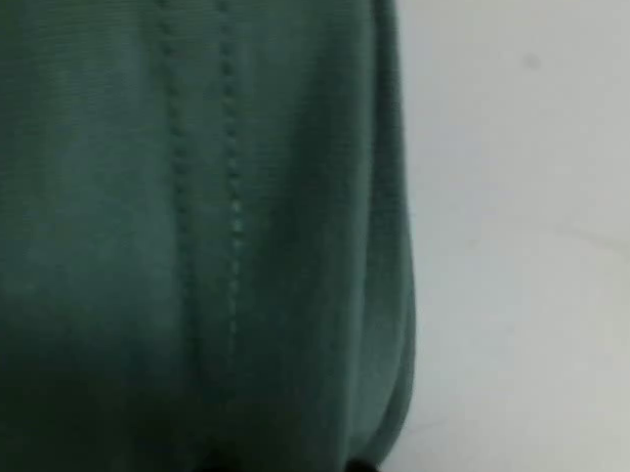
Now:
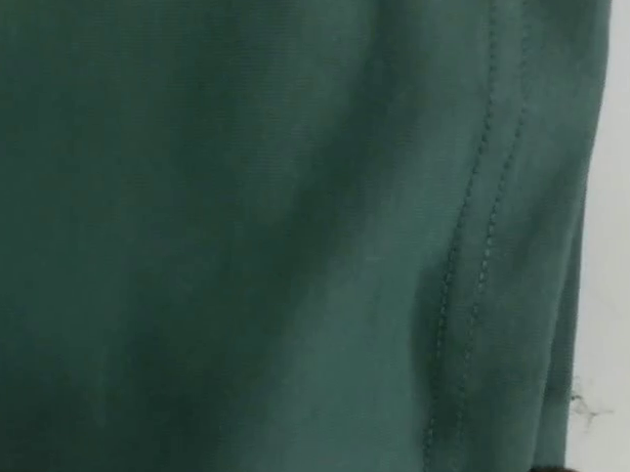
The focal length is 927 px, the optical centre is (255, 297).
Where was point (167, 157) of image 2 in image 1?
out of view
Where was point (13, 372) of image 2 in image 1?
out of view
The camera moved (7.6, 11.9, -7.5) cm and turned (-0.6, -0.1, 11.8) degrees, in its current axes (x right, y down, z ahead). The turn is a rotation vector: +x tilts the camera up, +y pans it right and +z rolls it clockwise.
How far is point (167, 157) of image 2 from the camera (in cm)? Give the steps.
Same point in image 1: out of view, so can't triangulate
Depth by eye ~ 20.0 cm
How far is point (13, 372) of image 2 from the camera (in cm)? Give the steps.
Same point in image 1: out of view, so can't triangulate
Depth by eye ~ 21.0 cm
